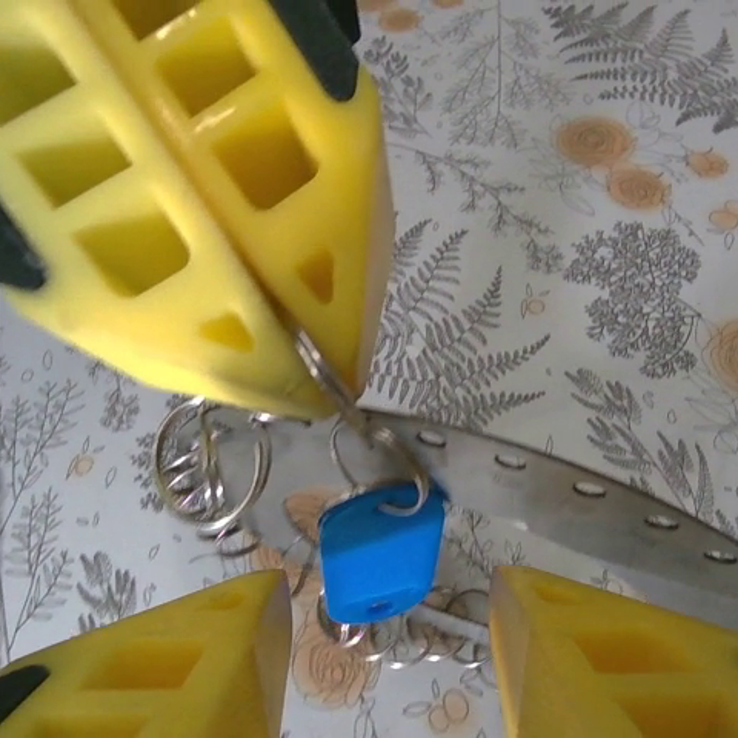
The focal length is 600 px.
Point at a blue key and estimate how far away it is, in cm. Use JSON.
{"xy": [378, 557], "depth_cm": 10.7}
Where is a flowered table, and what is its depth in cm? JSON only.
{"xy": [626, 199], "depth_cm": 29.2}
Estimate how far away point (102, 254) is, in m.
0.070
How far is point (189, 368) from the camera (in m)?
0.071
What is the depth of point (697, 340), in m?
0.246
